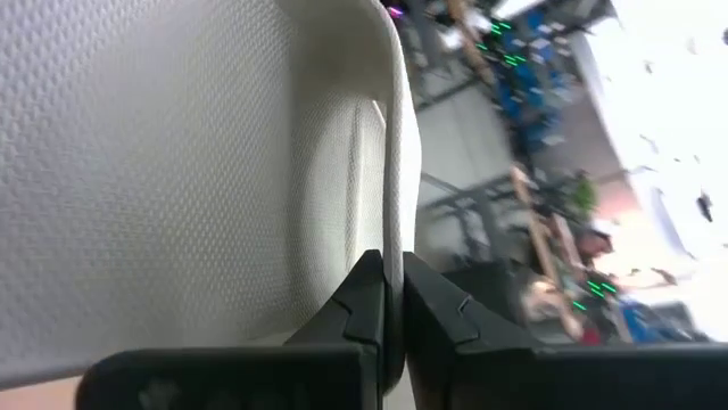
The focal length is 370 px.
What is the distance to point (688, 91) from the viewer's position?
3.939 meters

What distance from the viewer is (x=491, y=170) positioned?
4.940 metres

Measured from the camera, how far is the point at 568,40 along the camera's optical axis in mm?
4454

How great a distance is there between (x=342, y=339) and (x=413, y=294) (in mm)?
27

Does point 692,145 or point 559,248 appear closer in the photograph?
point 559,248

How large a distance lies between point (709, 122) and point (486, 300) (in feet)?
11.280

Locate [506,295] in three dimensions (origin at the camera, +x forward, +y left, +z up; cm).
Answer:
(246.1, -96.4, -62.4)

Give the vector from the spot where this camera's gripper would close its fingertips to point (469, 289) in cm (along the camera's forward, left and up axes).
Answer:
(248.2, -73.9, -59.7)

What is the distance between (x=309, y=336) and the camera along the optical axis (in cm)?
6.1

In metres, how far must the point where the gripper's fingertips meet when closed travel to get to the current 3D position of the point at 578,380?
0.074

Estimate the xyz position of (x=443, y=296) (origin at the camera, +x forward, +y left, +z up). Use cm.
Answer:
(7.7, -1.7, -2.0)

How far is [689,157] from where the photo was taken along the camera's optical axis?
153.49 inches

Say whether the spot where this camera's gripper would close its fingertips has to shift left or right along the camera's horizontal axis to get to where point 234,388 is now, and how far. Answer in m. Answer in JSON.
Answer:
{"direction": "left", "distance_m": 0.023}

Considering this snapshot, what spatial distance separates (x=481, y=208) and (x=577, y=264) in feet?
2.684

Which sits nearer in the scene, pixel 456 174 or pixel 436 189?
pixel 436 189

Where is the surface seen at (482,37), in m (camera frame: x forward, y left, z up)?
(3.377, -1.107, 1.506)

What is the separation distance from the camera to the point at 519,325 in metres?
2.442

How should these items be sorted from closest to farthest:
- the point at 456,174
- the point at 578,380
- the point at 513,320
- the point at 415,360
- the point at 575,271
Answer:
the point at 578,380 < the point at 415,360 < the point at 513,320 < the point at 575,271 < the point at 456,174

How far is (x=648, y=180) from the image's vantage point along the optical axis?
13.314ft

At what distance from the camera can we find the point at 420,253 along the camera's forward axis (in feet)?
9.556

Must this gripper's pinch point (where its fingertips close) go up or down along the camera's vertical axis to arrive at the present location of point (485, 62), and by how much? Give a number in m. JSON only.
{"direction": "up", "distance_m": 1.266}

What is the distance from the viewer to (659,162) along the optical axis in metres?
4.027

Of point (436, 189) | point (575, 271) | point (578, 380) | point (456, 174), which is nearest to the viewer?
point (578, 380)

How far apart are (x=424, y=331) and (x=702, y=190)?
5.163 m

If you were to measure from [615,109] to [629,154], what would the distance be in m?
0.543

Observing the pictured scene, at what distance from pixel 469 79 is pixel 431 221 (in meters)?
1.479

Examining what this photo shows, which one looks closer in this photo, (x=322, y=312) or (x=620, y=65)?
(x=322, y=312)
